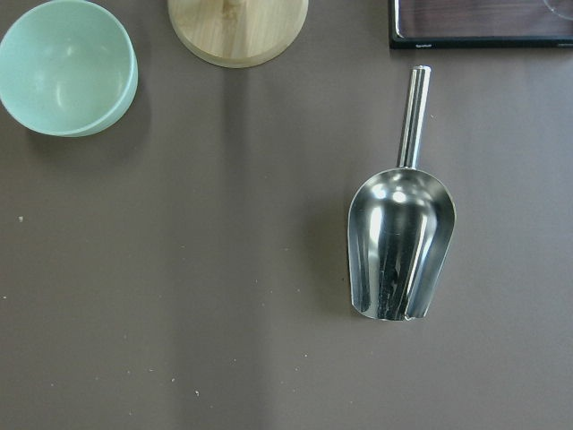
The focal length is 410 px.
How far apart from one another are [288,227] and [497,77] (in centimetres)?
26.1

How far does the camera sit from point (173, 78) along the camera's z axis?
17.09 inches

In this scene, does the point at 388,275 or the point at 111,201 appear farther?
the point at 111,201

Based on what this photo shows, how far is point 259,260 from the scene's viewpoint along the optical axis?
16.29 inches

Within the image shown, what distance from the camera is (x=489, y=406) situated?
393 mm

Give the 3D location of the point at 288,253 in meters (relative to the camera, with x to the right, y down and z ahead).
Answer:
(0.001, 0.040, 0.413)

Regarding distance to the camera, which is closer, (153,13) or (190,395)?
(190,395)

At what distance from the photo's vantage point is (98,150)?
43.0cm

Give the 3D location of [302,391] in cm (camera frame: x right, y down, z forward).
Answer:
(1.4, 17.2, 40.1)

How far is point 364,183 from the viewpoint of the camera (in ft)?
1.26

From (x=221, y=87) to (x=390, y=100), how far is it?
0.17m

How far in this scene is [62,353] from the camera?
16.23 inches

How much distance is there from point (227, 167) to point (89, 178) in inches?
5.69

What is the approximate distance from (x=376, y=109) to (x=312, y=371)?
269 millimetres

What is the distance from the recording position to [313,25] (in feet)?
1.42

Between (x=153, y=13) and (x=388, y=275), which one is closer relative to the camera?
(x=388, y=275)

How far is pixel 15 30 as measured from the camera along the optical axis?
1.244 feet

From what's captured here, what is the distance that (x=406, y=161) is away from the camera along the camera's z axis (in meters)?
0.41

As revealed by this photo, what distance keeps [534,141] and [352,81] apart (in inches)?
7.54

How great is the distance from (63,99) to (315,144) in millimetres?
254

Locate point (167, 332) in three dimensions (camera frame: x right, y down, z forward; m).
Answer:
(-0.119, 0.118, 0.410)
